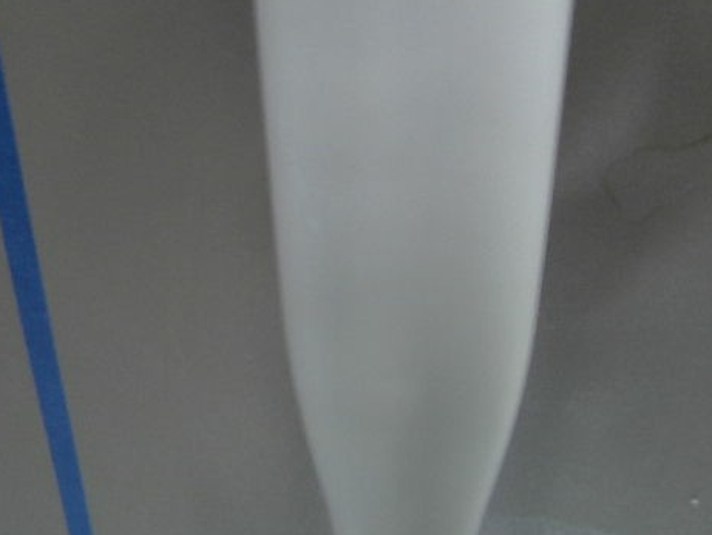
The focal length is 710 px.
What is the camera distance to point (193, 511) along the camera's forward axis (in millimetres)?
247

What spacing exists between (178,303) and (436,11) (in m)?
0.11

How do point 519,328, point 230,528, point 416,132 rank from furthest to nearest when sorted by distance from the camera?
point 230,528 → point 519,328 → point 416,132

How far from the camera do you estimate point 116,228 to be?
0.19 metres

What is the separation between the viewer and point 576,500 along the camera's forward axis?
21.3cm

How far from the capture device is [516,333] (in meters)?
0.17

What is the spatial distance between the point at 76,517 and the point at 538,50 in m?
0.23

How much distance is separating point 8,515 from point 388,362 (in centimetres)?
18.8

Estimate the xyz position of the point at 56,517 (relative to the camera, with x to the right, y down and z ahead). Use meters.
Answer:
(-0.112, 0.093, 0.263)

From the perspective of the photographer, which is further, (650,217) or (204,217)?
(204,217)

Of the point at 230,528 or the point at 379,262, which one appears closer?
the point at 379,262

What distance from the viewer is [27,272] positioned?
0.678ft

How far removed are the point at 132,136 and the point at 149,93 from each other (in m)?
0.01

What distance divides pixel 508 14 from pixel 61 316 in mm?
153

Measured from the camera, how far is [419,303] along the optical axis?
161 millimetres

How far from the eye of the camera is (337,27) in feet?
0.47

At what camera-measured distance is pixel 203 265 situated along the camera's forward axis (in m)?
0.20

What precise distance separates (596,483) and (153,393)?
0.14 m

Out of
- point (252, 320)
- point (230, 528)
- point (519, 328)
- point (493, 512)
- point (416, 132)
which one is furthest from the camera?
point (230, 528)

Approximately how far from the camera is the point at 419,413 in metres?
0.17

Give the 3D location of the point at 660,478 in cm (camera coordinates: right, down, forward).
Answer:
(8.5, 5.9, 20.4)

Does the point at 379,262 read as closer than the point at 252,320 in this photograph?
Yes

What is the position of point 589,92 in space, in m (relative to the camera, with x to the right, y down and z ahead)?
(0.050, -0.038, 0.155)
